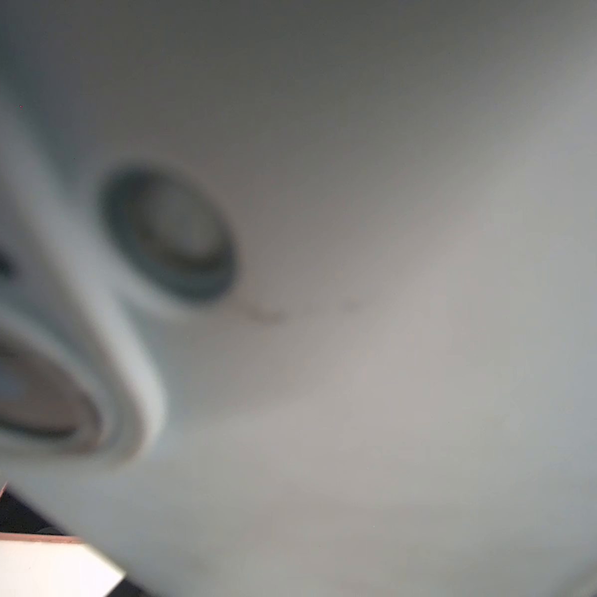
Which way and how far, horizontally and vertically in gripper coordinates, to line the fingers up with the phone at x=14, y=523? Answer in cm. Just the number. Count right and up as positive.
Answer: [-24.6, -15.2]
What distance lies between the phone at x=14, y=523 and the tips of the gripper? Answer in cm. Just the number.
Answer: 30.5
